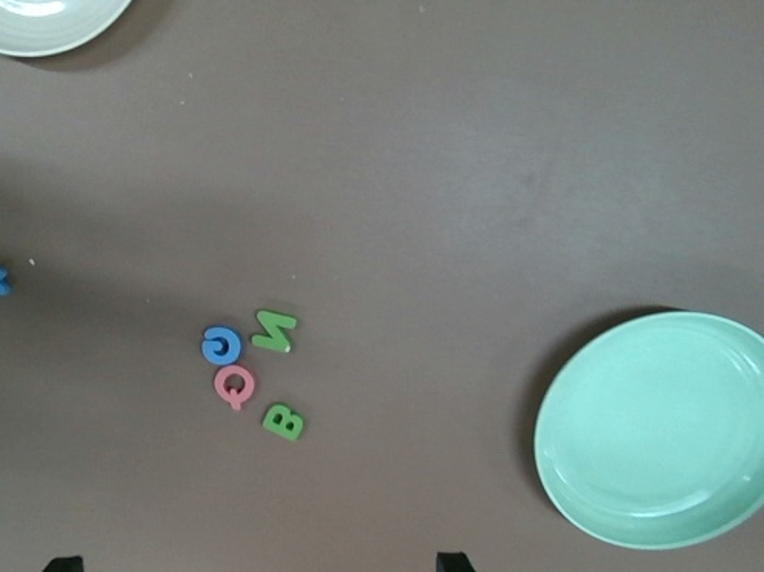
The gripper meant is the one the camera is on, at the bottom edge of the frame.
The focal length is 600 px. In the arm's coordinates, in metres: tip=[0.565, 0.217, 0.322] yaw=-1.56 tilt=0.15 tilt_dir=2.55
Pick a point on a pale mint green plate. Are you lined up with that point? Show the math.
Pale mint green plate: at (663, 422)
Going straight down, the gripper lands at: (317, 326)
Offset right in the picture ≈ 0.279 m
Offset up in the picture ≈ -0.078 m
Picture right, in the arm's axes = (cos(yaw), sin(yaw)) = (cos(-1.56), sin(-1.56)) = (0.011, -1.000)
Picture up, in the arm's axes = (-sin(yaw), cos(yaw)) = (1.000, 0.011)
Move = offset right * picture right + offset up * picture up = 0.279 * (0.011, -1.000) + (-0.078) * (1.000, 0.011) = (-0.075, -0.280) m
Target = tip + move = (0.565, 0.217) + (-0.075, -0.280) = (0.490, -0.063) m
Distance to move = sqrt((-0.075)^2 + (-0.280)^2) = 0.290 m
Lined up (within 0.02 m)? 0.290 >= 0.02, so no
